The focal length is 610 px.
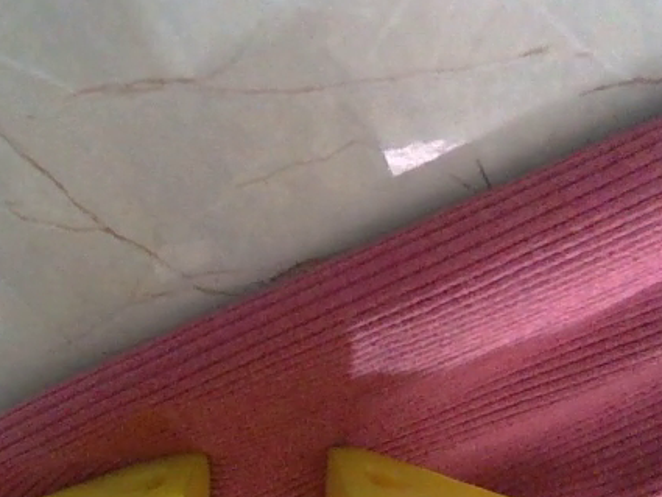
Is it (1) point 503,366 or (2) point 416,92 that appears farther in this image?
(1) point 503,366

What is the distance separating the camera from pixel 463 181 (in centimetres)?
7.3

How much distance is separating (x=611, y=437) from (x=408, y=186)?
59 mm

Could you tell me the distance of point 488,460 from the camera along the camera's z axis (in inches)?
3.85

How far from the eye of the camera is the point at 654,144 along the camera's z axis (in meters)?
0.07

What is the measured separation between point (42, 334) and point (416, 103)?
5.1cm

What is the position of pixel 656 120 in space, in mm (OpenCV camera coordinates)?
(36, -14, 73)

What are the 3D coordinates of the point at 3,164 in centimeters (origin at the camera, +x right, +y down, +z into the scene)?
(-3.2, -0.8, 5.7)

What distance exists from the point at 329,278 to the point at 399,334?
1.2 cm

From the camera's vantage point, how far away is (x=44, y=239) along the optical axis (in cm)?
6.3

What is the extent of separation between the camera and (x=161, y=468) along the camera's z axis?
0.08 meters

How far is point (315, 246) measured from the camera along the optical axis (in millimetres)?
73

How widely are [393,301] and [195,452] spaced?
0.117 ft

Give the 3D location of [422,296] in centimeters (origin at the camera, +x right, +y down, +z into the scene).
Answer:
(1.1, 0.6, 7.5)

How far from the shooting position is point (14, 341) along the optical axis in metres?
0.07

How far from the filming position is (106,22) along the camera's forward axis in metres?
0.05

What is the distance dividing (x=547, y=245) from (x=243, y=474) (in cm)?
5.1

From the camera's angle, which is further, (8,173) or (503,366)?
(503,366)

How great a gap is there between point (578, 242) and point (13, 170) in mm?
63

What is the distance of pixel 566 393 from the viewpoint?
0.300 ft
